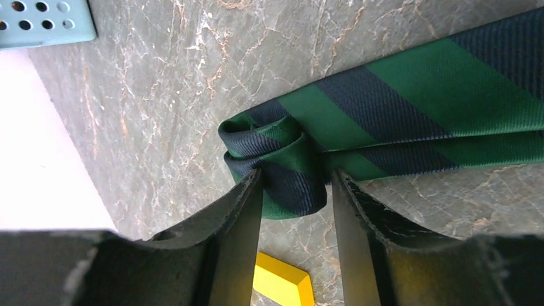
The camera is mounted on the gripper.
If the yellow block @ (281, 281) stays put and the dark green-and-navy plaid fabric necktie @ (477, 99) is nudged so they touch, which way is the dark green-and-navy plaid fabric necktie @ (477, 99) nudged, right or left, as the camera sees it?
left
If a sensor reports each object's distance from the lens in meters, which reading would be lower, the yellow block @ (281, 281) or the dark green-and-navy plaid fabric necktie @ (477, 99)?
the dark green-and-navy plaid fabric necktie
Which side of the dark green-and-navy plaid fabric necktie @ (477, 99), right or left, should a spoon go if it must sit between the dark green-and-navy plaid fabric necktie @ (477, 99) and the yellow block @ (281, 281) in the picture?
left
Suppose someone insists the yellow block @ (281, 281) is not closer to the camera than the dark green-and-navy plaid fabric necktie @ (477, 99). Are they right or wrong?
right
